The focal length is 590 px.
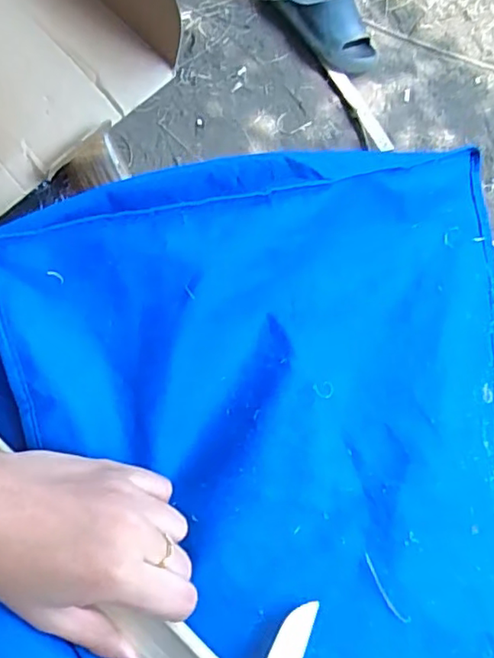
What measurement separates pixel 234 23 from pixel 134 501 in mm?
1189

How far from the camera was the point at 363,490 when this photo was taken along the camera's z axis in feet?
1.161

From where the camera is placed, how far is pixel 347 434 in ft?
1.199

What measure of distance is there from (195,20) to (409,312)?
41.96 inches

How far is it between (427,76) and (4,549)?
4.195ft

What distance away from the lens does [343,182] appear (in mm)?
371

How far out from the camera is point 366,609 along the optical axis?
330 mm

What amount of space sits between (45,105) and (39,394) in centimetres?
29.2

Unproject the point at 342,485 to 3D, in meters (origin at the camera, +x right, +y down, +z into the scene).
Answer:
(0.054, 0.090, 0.353)

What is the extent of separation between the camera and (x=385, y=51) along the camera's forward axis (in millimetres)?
1277

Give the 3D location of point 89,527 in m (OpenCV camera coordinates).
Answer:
(-0.074, 0.093, 0.278)

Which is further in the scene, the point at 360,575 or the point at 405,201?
the point at 405,201

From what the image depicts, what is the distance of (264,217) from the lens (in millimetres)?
346

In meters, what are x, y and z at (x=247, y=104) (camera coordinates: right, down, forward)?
(-0.001, -0.450, 1.178)

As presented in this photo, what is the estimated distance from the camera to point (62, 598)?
0.275 m

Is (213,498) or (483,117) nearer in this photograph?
(213,498)

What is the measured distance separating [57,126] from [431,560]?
42.5 cm

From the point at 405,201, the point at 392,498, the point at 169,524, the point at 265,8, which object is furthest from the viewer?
the point at 265,8

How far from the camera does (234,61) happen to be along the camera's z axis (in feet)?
3.974

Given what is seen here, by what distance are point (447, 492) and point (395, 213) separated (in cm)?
18.3

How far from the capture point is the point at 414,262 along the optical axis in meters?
0.421

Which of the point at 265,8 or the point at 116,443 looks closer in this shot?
the point at 116,443

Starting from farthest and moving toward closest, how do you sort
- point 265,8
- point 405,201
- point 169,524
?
point 265,8, point 405,201, point 169,524
